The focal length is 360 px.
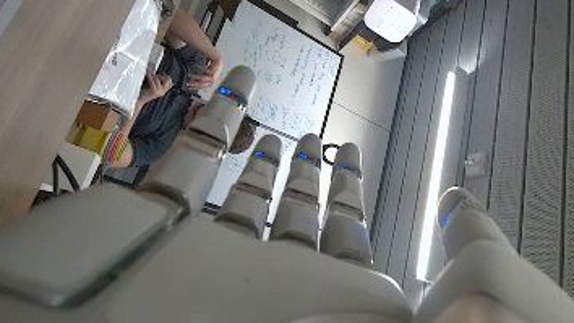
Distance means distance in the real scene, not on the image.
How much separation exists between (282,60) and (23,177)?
79.09 inches

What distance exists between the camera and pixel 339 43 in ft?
8.704

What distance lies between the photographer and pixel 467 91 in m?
2.107

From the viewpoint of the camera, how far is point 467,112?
80.50 inches

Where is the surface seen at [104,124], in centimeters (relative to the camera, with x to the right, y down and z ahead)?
(-30.8, -6.1, 71.8)

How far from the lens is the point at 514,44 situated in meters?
1.861

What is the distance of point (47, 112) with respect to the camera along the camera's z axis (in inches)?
16.93

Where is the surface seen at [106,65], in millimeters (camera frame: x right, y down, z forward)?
(-293, -150, 689)

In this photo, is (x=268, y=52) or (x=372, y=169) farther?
(x=372, y=169)

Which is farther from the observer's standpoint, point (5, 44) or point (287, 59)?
point (287, 59)

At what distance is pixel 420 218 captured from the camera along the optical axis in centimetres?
213.0

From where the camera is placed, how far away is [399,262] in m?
2.173

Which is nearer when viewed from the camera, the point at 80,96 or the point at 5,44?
the point at 5,44

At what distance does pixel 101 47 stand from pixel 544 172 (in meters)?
1.676

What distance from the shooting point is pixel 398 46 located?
272.0 centimetres

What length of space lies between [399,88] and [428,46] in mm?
393

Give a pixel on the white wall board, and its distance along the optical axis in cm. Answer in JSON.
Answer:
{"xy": [278, 65], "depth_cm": 232.1}

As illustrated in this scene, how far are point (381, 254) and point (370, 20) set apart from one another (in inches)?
56.30
